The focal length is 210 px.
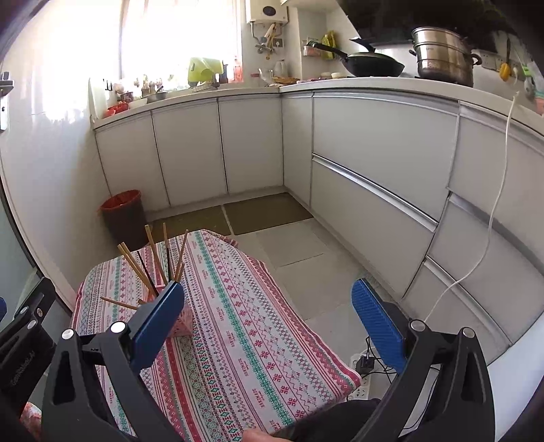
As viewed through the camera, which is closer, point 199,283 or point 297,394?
point 297,394

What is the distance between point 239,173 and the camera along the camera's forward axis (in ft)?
4.436

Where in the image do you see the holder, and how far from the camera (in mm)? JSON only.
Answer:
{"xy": [184, 323], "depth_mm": 363}

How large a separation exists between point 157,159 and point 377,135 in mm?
1170

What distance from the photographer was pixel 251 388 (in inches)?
11.58

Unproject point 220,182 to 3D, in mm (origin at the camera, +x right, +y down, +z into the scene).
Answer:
(-318, -281, 1341)

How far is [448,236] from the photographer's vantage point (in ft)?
1.328

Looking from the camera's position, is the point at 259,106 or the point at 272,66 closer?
the point at 259,106

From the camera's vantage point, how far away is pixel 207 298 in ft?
1.585

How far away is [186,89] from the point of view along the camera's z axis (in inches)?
53.70

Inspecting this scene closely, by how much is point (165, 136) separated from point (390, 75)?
1257 mm

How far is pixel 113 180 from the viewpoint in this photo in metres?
1.053

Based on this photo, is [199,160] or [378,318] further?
[199,160]

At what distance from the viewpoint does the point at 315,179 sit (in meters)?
1.064

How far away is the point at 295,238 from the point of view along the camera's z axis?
1109 millimetres

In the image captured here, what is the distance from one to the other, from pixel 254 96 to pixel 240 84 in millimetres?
571

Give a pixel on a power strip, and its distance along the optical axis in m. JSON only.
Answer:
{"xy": [362, 391], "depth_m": 0.415}

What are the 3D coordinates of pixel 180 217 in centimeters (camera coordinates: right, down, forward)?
(-60.1, -4.8, 134.0)

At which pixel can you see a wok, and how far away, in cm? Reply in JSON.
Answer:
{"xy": [369, 65], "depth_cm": 66.2}

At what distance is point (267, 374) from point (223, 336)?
0.409 feet

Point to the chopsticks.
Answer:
(155, 253)
